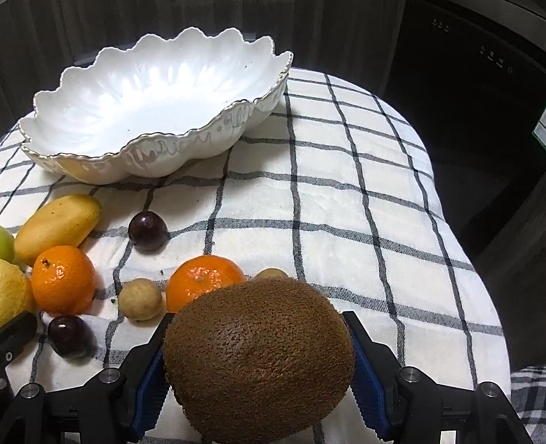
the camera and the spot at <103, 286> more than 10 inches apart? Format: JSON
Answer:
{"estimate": false}
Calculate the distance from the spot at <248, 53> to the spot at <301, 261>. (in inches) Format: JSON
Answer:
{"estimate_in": 10.6}
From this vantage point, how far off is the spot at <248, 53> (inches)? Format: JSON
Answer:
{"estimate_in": 12.6}
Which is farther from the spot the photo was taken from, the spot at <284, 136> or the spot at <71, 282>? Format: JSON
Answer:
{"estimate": "spot at <284, 136>"}
